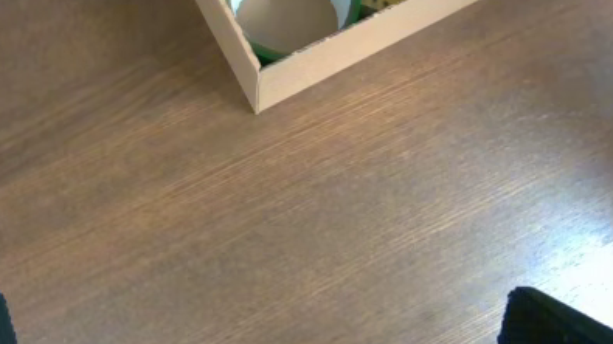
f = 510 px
Relative to the camera, the spot at 339,6 sits at a depth of 35.4 centimetres.
Relative to the camera, the spot at 495,42 sits at a depth of 37.9 centimetres.
Relative to the camera, the spot at 433,233 sits at a depth of 36.3 centimetres.
Relative to the camera, the spot at 512,109 sits at a depth of 37.6 centimetres.
Relative to the camera, the spot at 346,327 sits at a depth of 35.2 centimetres.
